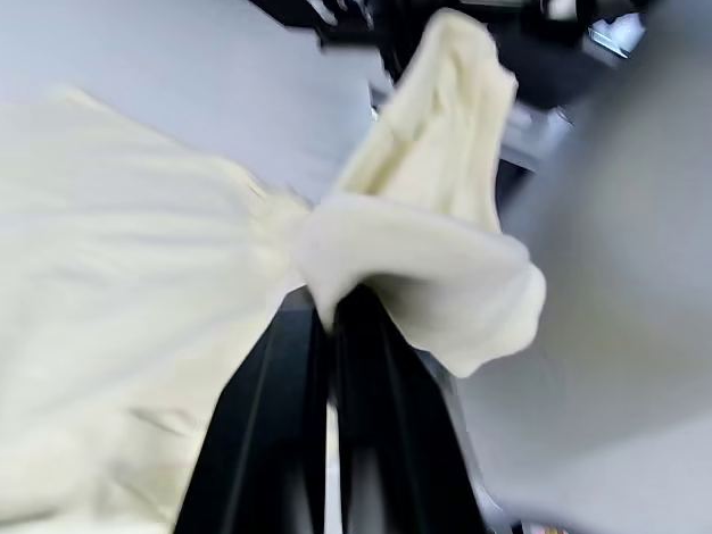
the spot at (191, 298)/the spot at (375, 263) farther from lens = The spot at (191, 298).
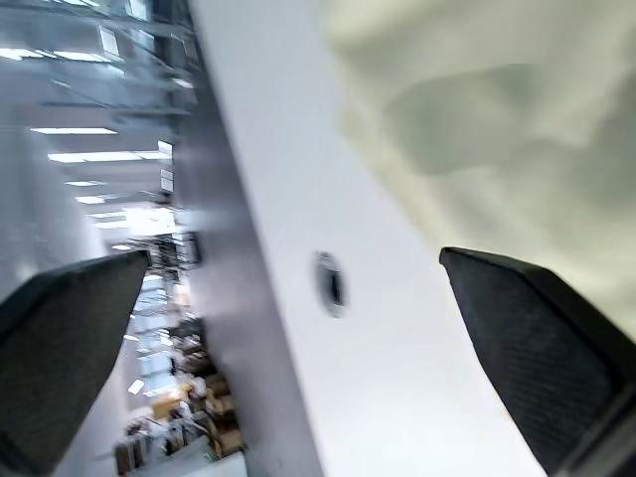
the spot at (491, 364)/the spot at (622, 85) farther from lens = The spot at (622, 85).
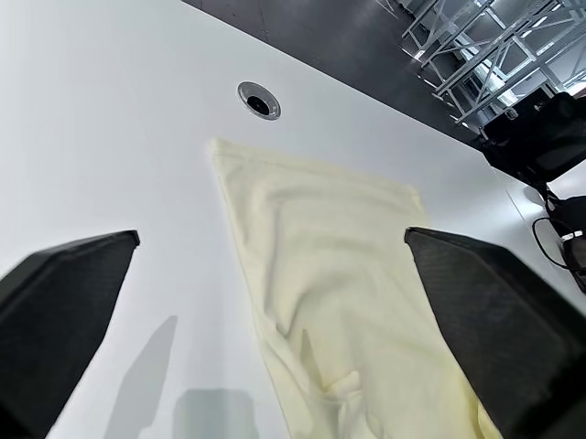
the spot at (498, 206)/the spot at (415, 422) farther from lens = The spot at (498, 206).
